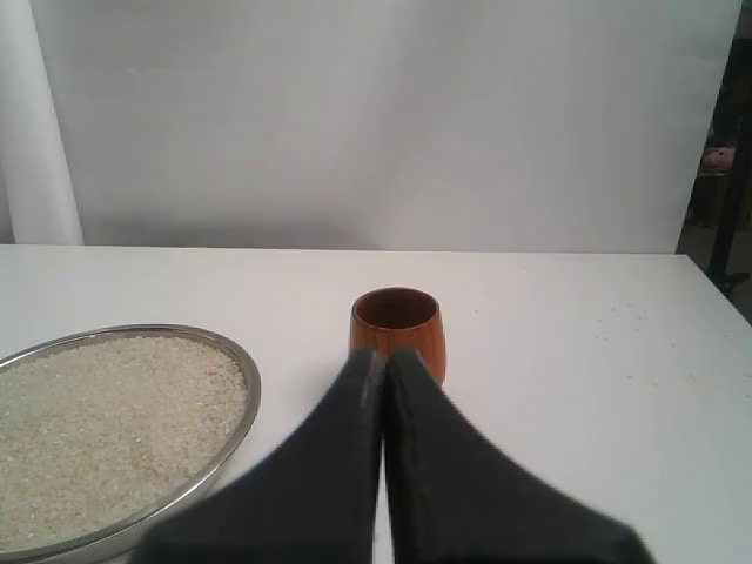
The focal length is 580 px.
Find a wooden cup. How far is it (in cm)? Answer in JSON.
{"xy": [393, 317], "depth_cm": 44.7}
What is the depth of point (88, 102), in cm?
73.6
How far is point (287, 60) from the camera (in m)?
0.680
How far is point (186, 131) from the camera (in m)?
0.735
